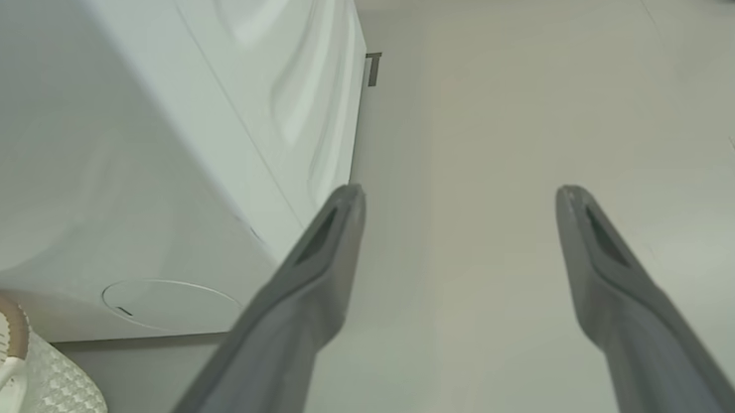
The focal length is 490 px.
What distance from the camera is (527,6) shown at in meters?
0.80

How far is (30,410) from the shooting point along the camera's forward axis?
0.37m

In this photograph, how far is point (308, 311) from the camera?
8.4 centimetres

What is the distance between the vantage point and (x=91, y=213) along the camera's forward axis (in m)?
0.33

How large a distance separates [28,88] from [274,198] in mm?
163

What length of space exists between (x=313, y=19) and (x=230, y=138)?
0.25 meters

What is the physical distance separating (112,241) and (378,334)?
0.786ft

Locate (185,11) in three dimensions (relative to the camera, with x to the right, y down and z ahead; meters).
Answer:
(-0.099, -0.106, 0.277)

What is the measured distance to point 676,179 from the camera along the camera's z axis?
0.51m

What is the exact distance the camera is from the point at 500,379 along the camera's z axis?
420mm

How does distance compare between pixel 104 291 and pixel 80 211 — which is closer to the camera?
pixel 80 211

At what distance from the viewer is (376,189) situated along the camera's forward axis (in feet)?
1.97

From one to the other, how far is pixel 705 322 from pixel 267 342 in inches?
18.22

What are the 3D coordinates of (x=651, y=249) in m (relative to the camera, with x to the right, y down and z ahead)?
(0.282, 0.044, 0.463)

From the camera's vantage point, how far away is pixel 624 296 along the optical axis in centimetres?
7.7

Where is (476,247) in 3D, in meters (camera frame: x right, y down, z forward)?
(0.112, 0.044, 0.514)

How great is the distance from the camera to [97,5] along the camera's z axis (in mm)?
216

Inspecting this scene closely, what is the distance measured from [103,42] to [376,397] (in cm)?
34.2

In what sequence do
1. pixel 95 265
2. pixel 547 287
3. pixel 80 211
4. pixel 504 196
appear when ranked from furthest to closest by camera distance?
1. pixel 504 196
2. pixel 547 287
3. pixel 95 265
4. pixel 80 211

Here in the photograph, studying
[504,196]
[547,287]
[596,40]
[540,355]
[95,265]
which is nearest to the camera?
[95,265]

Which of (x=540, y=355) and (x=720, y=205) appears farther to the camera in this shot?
(x=720, y=205)

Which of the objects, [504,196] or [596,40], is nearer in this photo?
[504,196]

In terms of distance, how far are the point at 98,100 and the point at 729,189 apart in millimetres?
571
